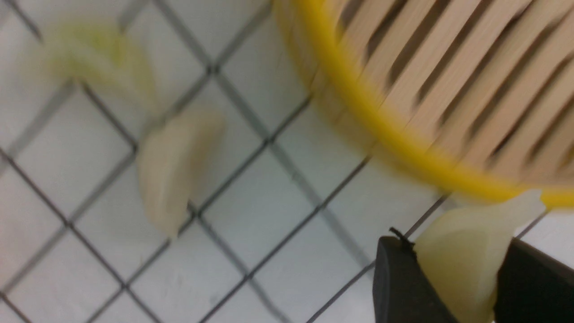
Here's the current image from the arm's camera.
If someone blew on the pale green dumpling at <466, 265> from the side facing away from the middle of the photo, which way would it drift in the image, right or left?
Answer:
Left.
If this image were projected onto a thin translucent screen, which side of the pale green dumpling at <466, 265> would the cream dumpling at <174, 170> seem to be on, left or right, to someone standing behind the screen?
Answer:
Right.
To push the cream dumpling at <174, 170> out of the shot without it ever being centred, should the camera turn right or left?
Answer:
Right.
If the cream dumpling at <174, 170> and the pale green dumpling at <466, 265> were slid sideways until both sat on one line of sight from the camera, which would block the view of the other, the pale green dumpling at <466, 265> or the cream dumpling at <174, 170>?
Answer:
The pale green dumpling.
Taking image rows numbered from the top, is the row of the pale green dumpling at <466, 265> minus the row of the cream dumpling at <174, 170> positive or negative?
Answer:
Positive.
